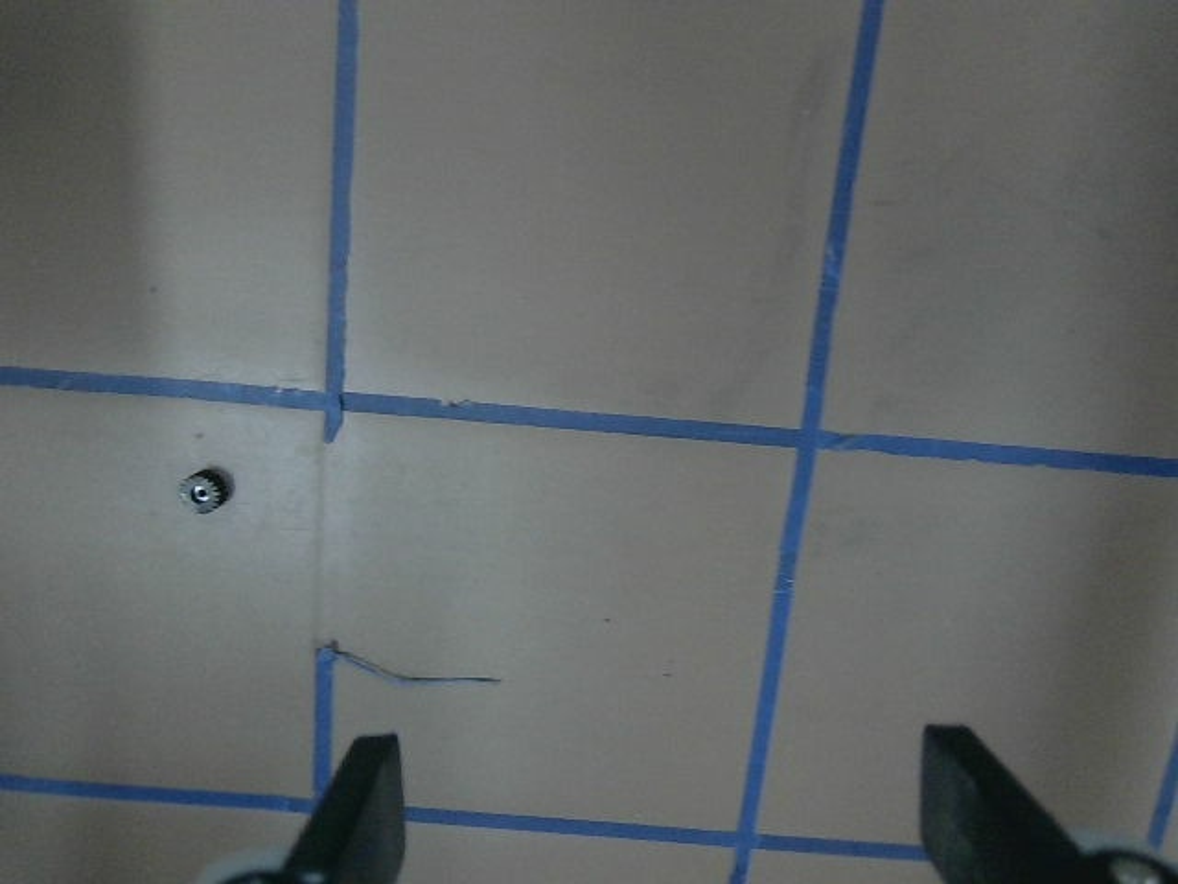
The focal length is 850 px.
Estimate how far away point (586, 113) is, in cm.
40.8
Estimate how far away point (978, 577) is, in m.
0.460
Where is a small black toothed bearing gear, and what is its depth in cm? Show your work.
Pixel: (207, 488)
Endpoints: (185, 501), (229, 479)
Apparent size = √((229 - 185)² + (501 - 479)²) = 49 px
Actual size ≈ 2.5 cm
Depth = focal length · actual size / apparent size = 850 · 2.5 / 49 = 43.4 cm
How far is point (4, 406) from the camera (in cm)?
44.1
